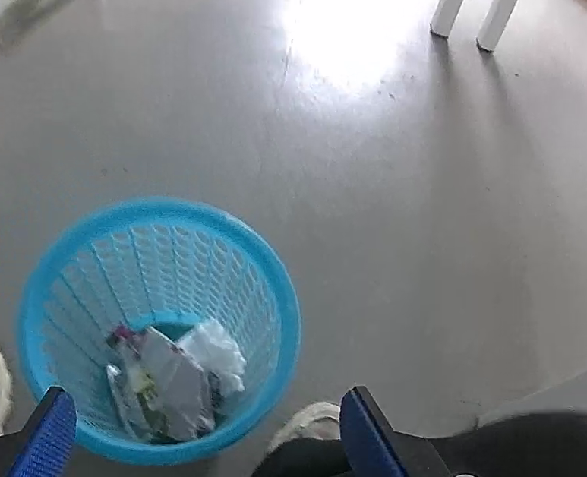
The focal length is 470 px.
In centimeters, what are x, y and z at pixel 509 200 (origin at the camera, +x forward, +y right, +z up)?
(91.3, 46.1, 8.6)

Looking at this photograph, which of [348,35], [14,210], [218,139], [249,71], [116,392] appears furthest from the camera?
[348,35]

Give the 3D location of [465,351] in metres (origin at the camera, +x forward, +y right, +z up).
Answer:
(0.714, 0.286, -0.175)

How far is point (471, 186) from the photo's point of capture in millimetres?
911

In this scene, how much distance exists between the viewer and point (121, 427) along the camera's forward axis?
511mm

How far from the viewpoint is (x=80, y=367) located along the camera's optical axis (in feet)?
1.630

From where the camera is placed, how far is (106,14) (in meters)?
1.051

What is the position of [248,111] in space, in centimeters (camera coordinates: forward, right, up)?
(91.0, -8.3, 25.5)

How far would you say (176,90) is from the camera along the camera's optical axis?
3.012ft

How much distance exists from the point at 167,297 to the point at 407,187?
0.502 meters

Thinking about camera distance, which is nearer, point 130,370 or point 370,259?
point 130,370

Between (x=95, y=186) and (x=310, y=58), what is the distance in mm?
580

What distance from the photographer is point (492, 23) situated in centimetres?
115.3

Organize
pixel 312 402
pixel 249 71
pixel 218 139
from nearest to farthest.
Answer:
pixel 312 402 < pixel 218 139 < pixel 249 71

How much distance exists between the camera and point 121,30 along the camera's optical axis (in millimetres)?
1014

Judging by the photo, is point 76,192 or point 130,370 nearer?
point 130,370

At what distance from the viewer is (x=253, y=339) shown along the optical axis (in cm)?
53.6

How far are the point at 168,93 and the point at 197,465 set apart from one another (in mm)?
711

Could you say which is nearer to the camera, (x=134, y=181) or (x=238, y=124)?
(x=134, y=181)

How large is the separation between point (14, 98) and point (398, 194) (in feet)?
2.680

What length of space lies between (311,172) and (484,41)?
2.631 ft

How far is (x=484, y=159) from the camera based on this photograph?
37.97 inches

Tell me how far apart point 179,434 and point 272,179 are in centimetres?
47.0
